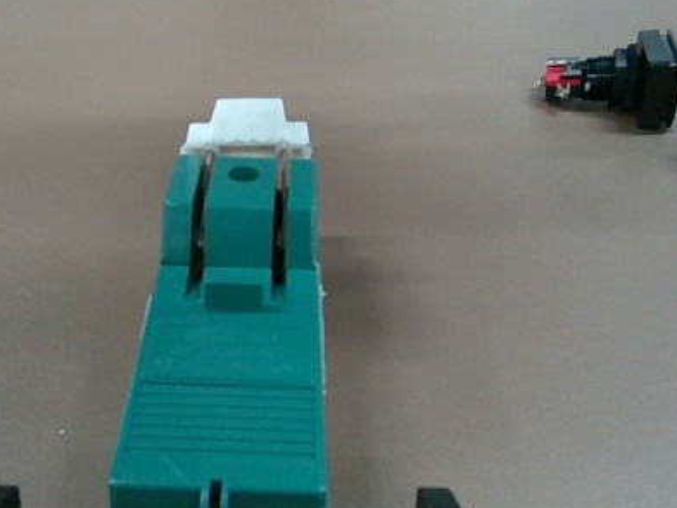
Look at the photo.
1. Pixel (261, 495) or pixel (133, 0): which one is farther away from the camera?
Pixel (133, 0).
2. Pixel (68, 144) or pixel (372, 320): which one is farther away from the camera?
Pixel (68, 144).
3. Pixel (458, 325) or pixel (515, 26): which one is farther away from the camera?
Pixel (515, 26).
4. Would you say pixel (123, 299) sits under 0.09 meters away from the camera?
No.
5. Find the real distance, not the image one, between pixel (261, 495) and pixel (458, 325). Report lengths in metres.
Approx. 0.107 meters.
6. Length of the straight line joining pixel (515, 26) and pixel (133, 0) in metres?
Approx. 0.269 meters.
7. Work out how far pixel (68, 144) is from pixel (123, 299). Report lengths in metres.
Approx. 0.119 meters.
